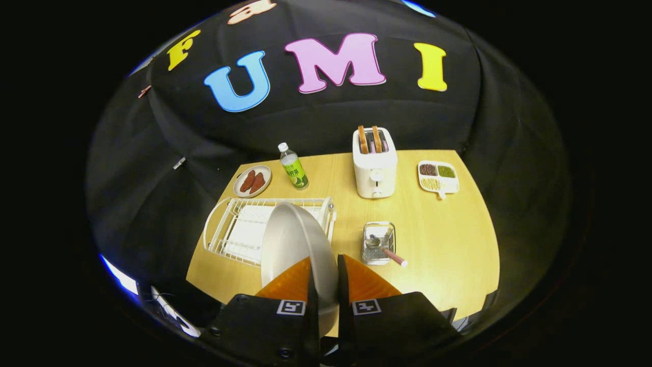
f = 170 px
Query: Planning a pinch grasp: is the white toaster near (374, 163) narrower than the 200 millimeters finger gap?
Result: yes
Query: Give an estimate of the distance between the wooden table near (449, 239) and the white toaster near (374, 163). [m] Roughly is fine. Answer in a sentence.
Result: The Euclidean distance from the wooden table near (449, 239) to the white toaster near (374, 163) measures 0.32 meters.
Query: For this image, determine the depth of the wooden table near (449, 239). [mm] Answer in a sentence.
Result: The camera is separated from the wooden table near (449, 239) by 351 millimeters.
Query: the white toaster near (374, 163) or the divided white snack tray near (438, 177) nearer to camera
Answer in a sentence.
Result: Between the white toaster near (374, 163) and the divided white snack tray near (438, 177), the one more in the foreground is the white toaster.
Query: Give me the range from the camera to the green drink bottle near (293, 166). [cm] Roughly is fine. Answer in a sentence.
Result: The green drink bottle near (293, 166) is at a depth of 52 centimeters.
